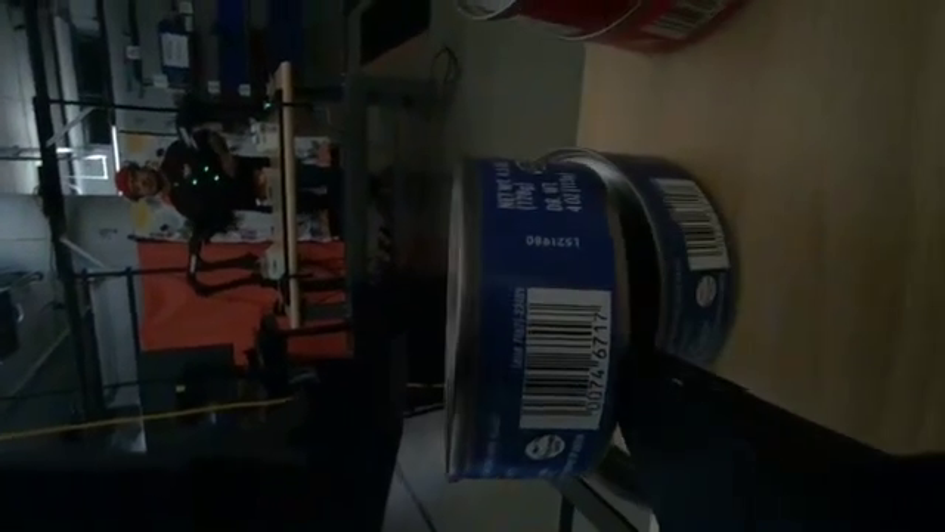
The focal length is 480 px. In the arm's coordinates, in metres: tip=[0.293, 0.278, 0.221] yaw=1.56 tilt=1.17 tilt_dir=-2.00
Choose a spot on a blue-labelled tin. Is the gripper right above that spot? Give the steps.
Blue-labelled tin: pixel (539, 300)
Where the gripper would land: (709, 339)
Gap right in the image ≈ 0.017 m, after correcting for the viewing angle (in raw pixels, the point is left of the landing spot)
Gap up in the image ≈ 0.013 m
Image right, in the arm's axes = (cos(yaw), sin(yaw)) = (cos(1.56), sin(1.56)) = (0.011, 1.000)
Image up, in the arm's axes = (-sin(yaw), cos(yaw)) = (-1.000, 0.011)
Move = gap right × image right + gap up × image up = 0.017 × (0.011, 1.000) + 0.013 × (-1.000, 0.011) = (-0.013, 0.017) m
Target = tip + move = (0.293, 0.278) + (-0.013, 0.017) = (0.280, 0.295) m
Length of the move = √((-0.013)² + 0.017²) = 0.021 m
Lined up (within 0.02 m)? 0.021 ≥ 0.02, so no
